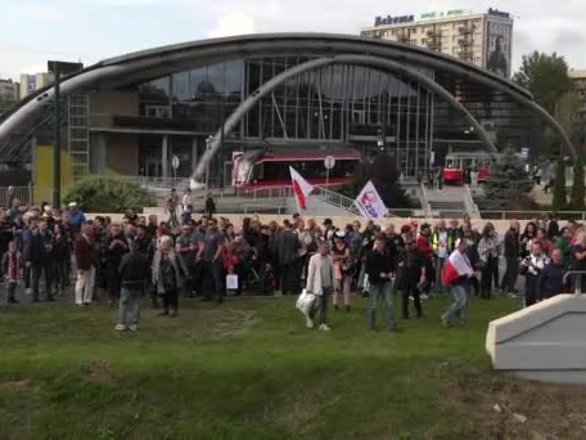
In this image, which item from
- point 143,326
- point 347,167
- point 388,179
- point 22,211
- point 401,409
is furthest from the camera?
point 347,167

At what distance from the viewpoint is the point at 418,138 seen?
78.0 m

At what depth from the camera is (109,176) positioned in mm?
33556

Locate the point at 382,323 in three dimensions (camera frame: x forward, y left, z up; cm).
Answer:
(1348, -144, -167)

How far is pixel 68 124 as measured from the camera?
5570 cm

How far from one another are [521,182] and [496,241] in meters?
31.2

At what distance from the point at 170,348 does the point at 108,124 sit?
48.7m

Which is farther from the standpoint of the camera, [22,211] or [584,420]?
[22,211]

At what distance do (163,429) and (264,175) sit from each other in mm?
37708

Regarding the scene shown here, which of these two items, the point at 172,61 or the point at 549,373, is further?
the point at 172,61

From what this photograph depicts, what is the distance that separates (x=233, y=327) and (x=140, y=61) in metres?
45.8

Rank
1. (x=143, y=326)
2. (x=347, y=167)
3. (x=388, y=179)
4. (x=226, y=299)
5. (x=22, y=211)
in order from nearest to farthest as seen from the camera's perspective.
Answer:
(x=143, y=326) → (x=226, y=299) → (x=22, y=211) → (x=388, y=179) → (x=347, y=167)

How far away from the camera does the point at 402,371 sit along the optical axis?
415 inches

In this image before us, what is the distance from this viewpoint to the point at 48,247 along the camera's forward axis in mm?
14941

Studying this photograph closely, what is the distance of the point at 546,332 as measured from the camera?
1085cm

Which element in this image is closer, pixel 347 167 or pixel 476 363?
pixel 476 363

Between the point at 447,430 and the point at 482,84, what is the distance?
72.5m

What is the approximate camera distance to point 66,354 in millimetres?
10708

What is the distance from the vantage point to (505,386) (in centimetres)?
1049

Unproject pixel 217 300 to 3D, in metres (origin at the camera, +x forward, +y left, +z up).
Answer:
(15.43, 1.39, -1.49)

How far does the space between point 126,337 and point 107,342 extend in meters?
0.42

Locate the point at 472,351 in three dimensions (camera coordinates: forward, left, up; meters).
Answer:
(11.10, -2.37, -1.74)

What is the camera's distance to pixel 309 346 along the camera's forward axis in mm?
11539
